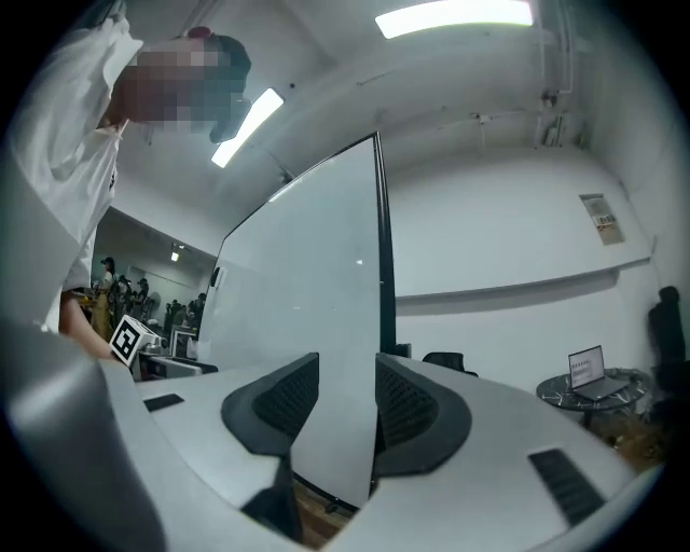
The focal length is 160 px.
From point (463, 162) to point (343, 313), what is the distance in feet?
7.66

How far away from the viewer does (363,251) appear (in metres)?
0.31

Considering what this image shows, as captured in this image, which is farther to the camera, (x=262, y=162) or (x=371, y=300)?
(x=262, y=162)

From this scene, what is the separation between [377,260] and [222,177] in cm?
338.9

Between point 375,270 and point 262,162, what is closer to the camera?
point 375,270

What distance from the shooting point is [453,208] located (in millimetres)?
1405

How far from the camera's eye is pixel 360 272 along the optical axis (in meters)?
0.30

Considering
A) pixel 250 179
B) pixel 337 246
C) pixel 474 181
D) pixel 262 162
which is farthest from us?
pixel 250 179

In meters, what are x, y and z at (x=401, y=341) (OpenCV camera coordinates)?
(0.514, 0.599, 1.398)

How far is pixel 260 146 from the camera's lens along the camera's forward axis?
175.2 centimetres

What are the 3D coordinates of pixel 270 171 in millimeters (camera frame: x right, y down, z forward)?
(-1189, -1642, 2177)

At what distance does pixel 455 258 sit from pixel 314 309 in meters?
1.46

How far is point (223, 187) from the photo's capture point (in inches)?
93.98

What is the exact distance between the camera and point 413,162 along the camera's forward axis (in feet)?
5.94

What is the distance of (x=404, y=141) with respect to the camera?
156.8cm

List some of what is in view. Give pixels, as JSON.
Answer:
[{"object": "laptop", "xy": [593, 372]}]

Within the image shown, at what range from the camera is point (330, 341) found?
0.722 feet

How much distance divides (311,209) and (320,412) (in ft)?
1.64
